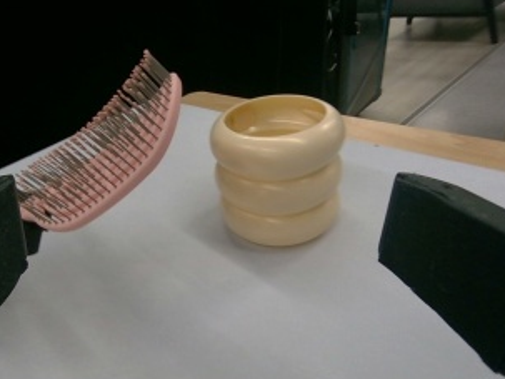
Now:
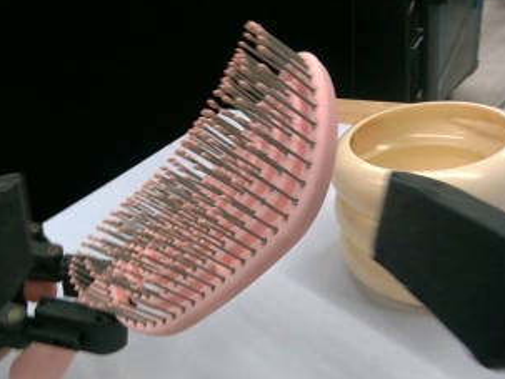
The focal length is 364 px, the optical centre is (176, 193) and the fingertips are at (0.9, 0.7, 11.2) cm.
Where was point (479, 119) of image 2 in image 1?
[313, 108]
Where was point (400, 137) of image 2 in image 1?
[267, 121]
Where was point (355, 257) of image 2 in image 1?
[229, 212]
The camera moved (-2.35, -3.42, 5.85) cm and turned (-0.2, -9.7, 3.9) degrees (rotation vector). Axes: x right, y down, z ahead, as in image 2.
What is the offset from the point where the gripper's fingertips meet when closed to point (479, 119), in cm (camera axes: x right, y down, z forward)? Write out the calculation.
Match in image 1: (313, 108)
Lens distortion: small
Corrected for the turn = (313, 108) rotated by (0.2, 9.7, -3.9) degrees = (382, 87)
Disparity in x = 382 - 479 = -97 px
Pixels from centre = 382 - 176 = 206 px
Depth = (focal length · move right - pixels from centre · move ahead) / disparity = (364 · (-2.35) - 206 · 5.85) / (-97) = (-855.4 - 1205.1) / (-97) = -2060.5 / (-97) = 21.2 cm
Right of the camera ≈ 17.9 cm
Down from the camera ≈ -4.3 cm
From the fingertips = (right, down, depth) - fingertips = (17.9, -4.3, 21.2) - (0.9, 0.7, 11.2) = (17.0, -5.0, 10.0) cm
Between the fingers? no
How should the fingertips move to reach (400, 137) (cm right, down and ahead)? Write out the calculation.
Match in image 1: (267, 121)
Lens distortion: small
Corrected for the turn = (267, 121) rotated by (0.2, 9.7, -3.9) degrees = (330, 107)
Disparity in x = 330 - 400 = -70 px
Pixels from centre = 330 - 176 = 154 px
Depth = (focal length · move right - pixels from centre · move ahead) / disparity = (364 · (-2.35) - 154 · 5.85) / (-70) = (-855.4 - 900.9) / (-70) = -1756.3 / (-70) = 25.1 cm
Right of the camera ≈ 15.6 cm
Down from the camera ≈ -3.9 cm
From the fingertips = (right, down, depth) - fingertips = (15.6, -3.9, 25.1) - (0.9, 0.7, 11.2) = (14.7, -4.6, 13.9) cm
Between the fingers? no
